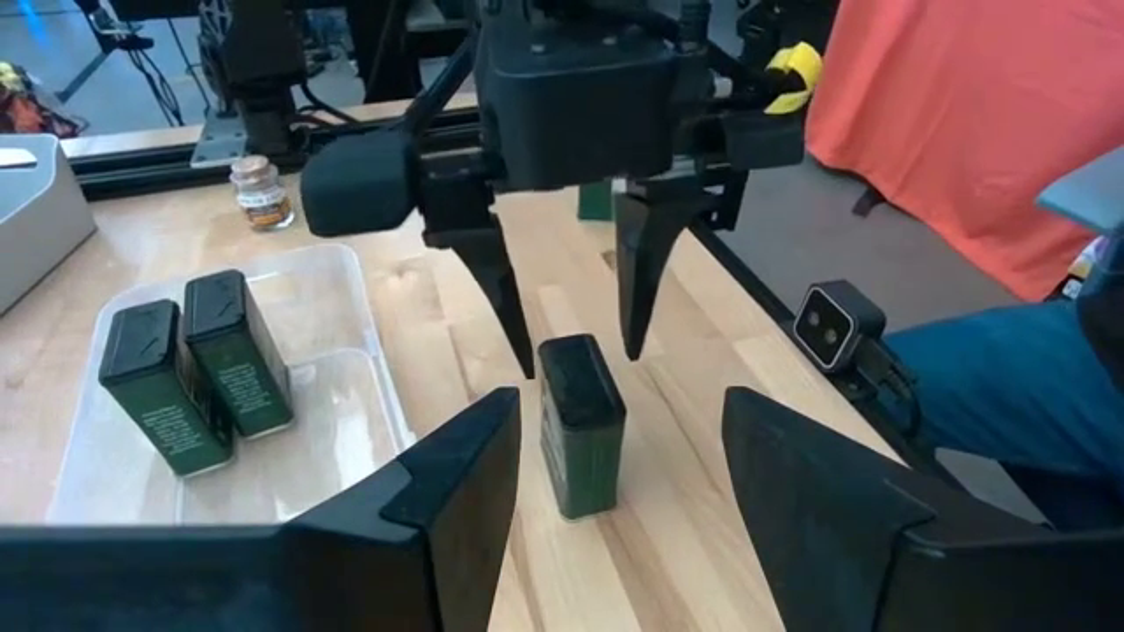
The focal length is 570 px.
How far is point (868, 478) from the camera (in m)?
0.07
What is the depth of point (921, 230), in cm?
215.5
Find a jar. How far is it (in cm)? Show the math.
Position in the image: (264, 195)
Endpoints: (245, 157), (276, 229)
Size in pixels = sqrt((276 - 245)**2 + (229 - 157)**2) = 78 px
Real size ~ 6.7 cm
Distance from the camera = focal length * real size / size in pixels = 570 * 6.7 / 78 = 49.0 cm
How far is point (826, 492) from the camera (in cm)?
7.0
